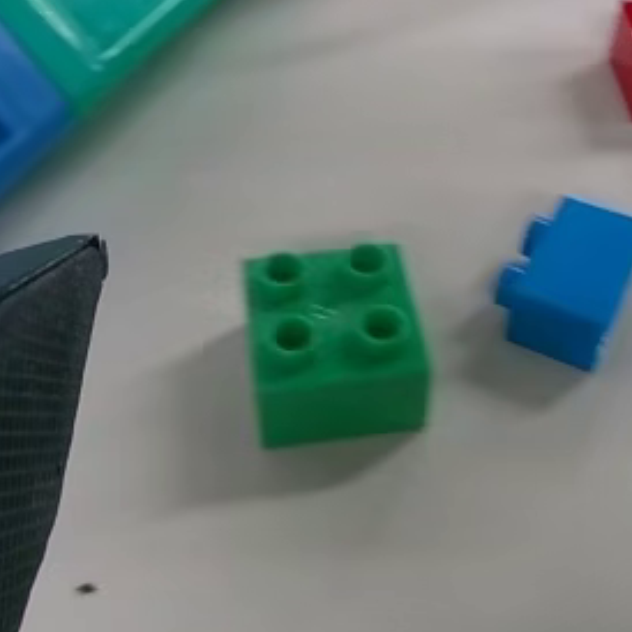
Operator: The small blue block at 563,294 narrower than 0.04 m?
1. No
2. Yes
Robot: 2
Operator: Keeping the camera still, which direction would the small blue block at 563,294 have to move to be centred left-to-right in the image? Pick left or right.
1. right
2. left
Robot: 2
